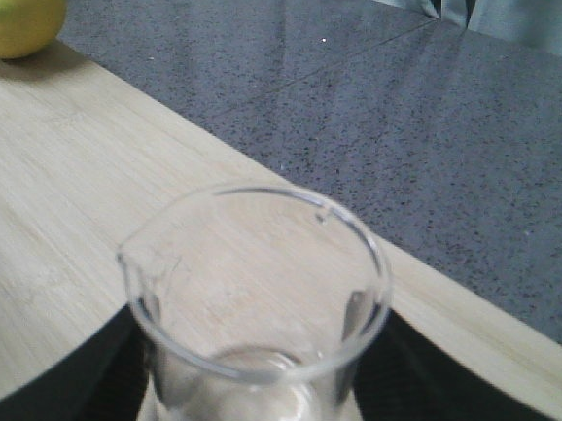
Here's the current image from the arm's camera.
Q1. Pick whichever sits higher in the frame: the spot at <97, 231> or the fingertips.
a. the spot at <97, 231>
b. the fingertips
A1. a. the spot at <97, 231>

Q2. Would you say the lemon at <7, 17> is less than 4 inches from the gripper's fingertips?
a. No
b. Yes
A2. a. No

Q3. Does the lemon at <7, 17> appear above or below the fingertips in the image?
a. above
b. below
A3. a. above

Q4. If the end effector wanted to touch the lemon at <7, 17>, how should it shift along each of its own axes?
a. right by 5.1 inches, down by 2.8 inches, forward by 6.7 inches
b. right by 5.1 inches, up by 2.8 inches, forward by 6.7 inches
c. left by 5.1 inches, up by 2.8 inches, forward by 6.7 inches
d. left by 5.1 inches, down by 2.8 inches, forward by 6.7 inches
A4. c. left by 5.1 inches, up by 2.8 inches, forward by 6.7 inches

